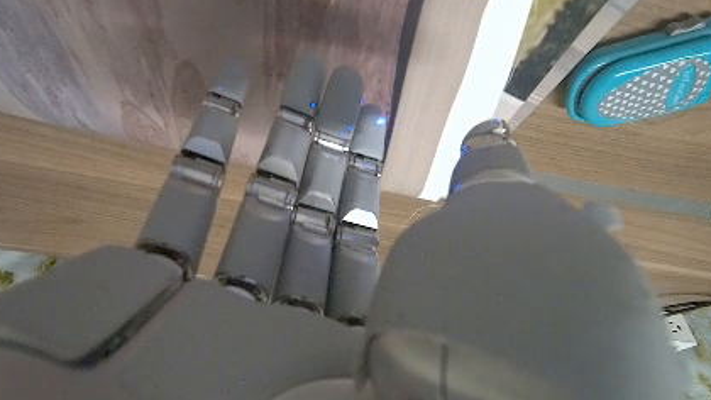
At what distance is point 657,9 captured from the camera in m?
0.25

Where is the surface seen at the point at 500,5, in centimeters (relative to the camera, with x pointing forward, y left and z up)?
(22.0, -8.0, 9.9)

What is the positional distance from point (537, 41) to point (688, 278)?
0.47 meters

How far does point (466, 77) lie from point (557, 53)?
0.194ft

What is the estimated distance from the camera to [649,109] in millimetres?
270

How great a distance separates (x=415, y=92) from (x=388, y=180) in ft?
0.24

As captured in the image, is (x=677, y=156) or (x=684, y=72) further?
(x=677, y=156)

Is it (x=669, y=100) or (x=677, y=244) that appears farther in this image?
(x=677, y=244)

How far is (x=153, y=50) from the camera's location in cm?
21.3

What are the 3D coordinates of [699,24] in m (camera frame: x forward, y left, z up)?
(0.247, -0.209, 0.098)

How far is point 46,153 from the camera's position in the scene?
0.32m

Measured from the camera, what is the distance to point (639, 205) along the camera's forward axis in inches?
15.87

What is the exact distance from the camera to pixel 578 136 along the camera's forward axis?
330 millimetres

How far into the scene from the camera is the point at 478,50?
23.6cm

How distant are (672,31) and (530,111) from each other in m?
0.09

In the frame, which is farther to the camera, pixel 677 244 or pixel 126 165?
pixel 677 244

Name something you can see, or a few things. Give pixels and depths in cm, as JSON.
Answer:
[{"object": "teal toy phone", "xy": [650, 70], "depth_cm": 24.8}]

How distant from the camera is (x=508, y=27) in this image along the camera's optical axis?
9.02 inches
